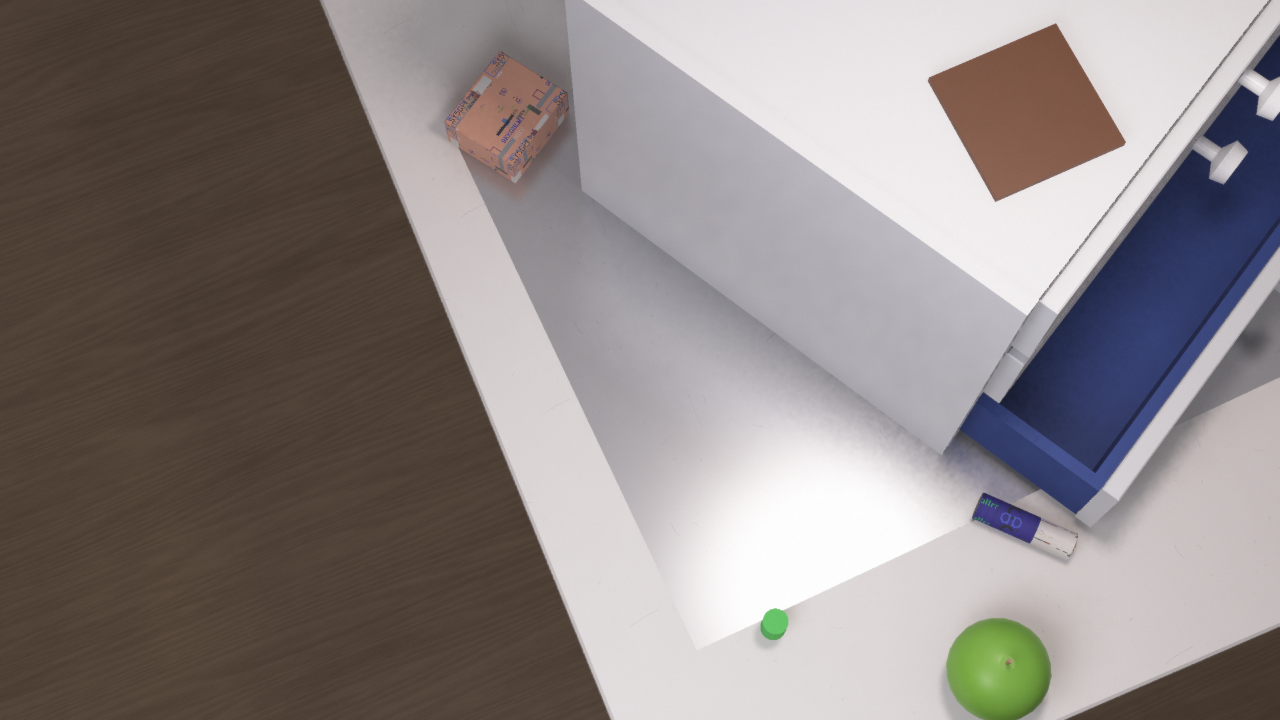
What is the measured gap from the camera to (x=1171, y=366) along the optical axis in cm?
115.4

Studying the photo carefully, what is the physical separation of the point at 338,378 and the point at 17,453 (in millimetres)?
355

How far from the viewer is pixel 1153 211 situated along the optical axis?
122.0 cm

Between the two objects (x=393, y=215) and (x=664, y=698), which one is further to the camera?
(x=393, y=215)

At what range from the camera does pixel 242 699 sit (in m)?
1.90

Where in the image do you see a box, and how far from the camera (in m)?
(507,116), 1.223 m

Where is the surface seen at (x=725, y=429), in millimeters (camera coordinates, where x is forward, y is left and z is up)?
(1190, -56, -45)

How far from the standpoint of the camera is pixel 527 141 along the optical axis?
121.7 centimetres

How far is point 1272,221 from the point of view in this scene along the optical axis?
1.22m

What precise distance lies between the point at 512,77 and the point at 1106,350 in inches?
17.13

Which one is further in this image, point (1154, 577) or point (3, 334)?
point (3, 334)

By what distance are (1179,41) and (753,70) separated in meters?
0.23

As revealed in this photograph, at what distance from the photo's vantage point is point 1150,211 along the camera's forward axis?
1.22m

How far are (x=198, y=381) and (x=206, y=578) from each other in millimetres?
220

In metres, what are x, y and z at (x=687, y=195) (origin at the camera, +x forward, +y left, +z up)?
(1.109, -0.029, 0.100)

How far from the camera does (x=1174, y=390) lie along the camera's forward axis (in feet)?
3.63

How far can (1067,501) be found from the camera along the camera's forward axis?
1.15 meters

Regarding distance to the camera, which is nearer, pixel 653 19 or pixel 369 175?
pixel 653 19

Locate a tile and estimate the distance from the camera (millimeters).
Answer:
[1026, 112], 946 millimeters
